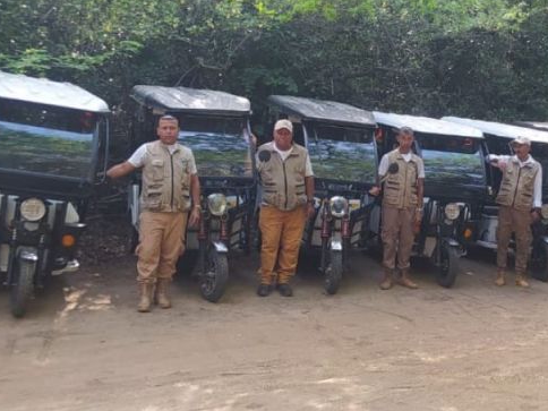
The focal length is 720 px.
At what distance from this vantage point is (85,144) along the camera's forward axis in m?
7.32

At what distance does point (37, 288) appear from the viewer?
24.6 ft

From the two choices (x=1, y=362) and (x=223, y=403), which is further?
(x=1, y=362)

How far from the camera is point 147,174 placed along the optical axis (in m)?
7.01

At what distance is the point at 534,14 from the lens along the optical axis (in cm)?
1385

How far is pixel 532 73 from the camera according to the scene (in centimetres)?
1357

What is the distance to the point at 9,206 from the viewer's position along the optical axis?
6.86 m

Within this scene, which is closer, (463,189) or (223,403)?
(223,403)

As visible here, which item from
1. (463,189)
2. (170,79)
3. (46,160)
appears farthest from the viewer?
(170,79)

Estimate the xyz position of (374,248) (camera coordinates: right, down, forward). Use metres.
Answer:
(1.30, 0.56, 9.28)

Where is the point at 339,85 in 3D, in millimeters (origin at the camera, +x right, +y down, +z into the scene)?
(1054, -1933, 11553)

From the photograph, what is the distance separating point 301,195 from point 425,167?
1995 mm

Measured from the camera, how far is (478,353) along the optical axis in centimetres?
586

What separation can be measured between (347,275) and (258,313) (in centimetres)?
187

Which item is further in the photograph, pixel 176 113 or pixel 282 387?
pixel 176 113

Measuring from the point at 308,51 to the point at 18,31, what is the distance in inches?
159

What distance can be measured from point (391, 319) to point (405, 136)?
2138 millimetres

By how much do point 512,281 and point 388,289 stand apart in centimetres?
185

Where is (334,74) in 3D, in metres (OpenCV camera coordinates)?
(0.97, -2.08, 11.39)

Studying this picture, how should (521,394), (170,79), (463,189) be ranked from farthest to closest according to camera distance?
1. (170,79)
2. (463,189)
3. (521,394)

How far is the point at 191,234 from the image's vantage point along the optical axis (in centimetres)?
779

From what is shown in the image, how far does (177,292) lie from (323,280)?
5.72 ft

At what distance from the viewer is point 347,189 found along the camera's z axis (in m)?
8.24
